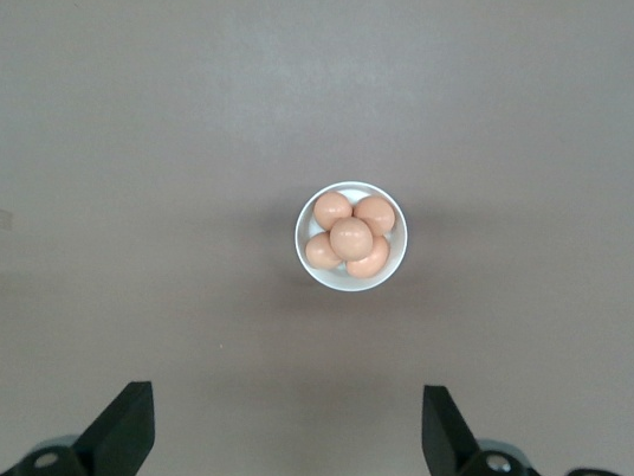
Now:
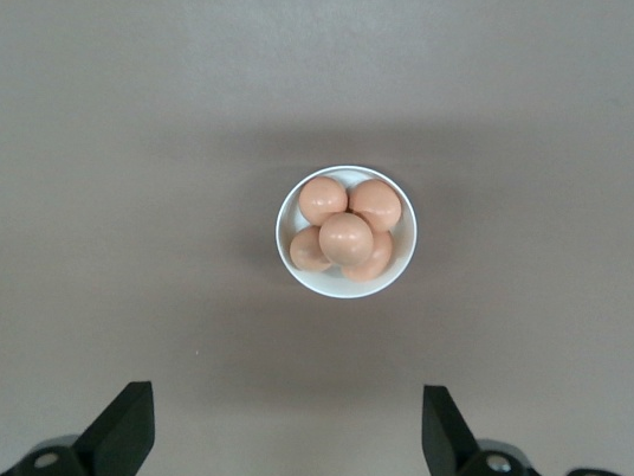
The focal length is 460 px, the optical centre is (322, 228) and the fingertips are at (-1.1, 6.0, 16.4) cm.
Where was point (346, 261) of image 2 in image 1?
[351, 256]
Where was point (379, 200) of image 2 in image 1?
[377, 210]
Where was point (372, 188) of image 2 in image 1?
[372, 202]
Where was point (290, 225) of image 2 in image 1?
[305, 232]
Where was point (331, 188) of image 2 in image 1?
[340, 200]
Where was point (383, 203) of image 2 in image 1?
[381, 212]
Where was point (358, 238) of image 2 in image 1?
[361, 236]
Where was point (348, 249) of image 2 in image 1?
[353, 244]
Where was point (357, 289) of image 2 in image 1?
[359, 284]
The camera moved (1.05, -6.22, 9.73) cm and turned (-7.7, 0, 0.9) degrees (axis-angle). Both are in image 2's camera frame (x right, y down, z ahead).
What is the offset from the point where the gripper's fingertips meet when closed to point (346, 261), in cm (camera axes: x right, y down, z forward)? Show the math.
Match in image 1: (351, 256)
Lens distortion: small
Corrected for the turn = (351, 256) rotated by (7.7, 0, -0.9) degrees = (351, 194)
Disparity in y = 194 - 261 = -67 px
Pixels from centre = 194 - 228 = -34 px
Depth = (focal length * move down - pixels from centre * move ahead) / disparity = (460 * (-6.22) - (-34) * 9.73) / (-67) = (-2861.2 - (-330.82)) / (-67) = -2530.38 / (-67) = 37.8 cm
Right of the camera = (x - centre x) * depth / focal length = (346 - 322) * 37.8 / 460 = 2.0 cm
Down from the camera = (y - centre y) * depth / focal length = (261 - 228) * 37.8 / 460 = 2.7 cm
Offset = (right, down, depth) - fingertips = (2.0, 2.7, 37.8) - (-1.1, 6.0, 16.4) = (3.1, -3.3, 21.4) cm
Between the fingers? no
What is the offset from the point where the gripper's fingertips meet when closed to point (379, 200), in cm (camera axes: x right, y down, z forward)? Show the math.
Match in image 1: (377, 210)
Lens distortion: small
Corrected for the turn = (377, 210) rotated by (7.7, 0, -0.9) degrees = (377, 146)
Disparity in y = 146 - 200 = -54 px
Pixels from centre = 146 - 228 = -82 px
Depth = (focal length * move down - pixels from centre * move ahead) / disparity = (460 * (-6.22) - (-82) * 9.73) / (-54) = (-2861.2 - (-797.86)) / (-54) = -2063.34 / (-54) = 38.2 cm
Right of the camera = (x - centre x) * depth / focal length = (379 - 322) * 38.2 / 460 = 4.7 cm
Down from the camera = (y - centre y) * depth / focal length = (200 - 228) * 38.2 / 460 = -2.3 cm
Offset = (right, down, depth) - fingertips = (4.7, -2.3, 38.2) - (-1.1, 6.0, 16.4) = (5.8, -8.3, 21.8) cm
Between the fingers? no
